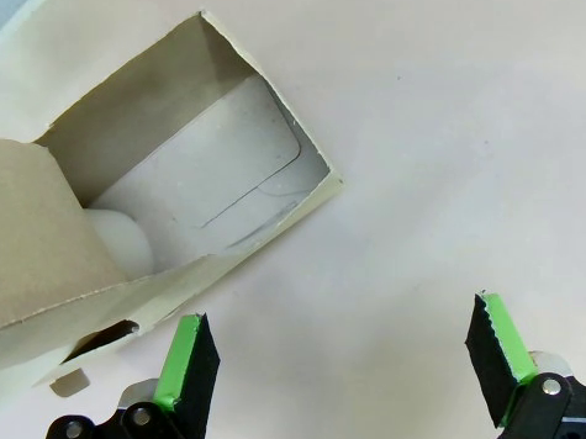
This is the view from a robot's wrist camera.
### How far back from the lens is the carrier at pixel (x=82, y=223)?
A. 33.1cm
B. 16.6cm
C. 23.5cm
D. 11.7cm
B. 16.6cm

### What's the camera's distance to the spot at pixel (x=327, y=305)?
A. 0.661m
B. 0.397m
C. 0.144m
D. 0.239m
D. 0.239m

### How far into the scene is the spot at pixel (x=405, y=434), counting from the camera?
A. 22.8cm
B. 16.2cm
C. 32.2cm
A. 22.8cm

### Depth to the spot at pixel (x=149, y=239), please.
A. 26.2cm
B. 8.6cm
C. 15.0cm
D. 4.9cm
A. 26.2cm

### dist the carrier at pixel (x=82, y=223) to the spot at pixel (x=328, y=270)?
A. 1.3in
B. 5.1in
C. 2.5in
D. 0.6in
B. 5.1in

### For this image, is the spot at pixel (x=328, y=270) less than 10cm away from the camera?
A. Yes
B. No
B. No

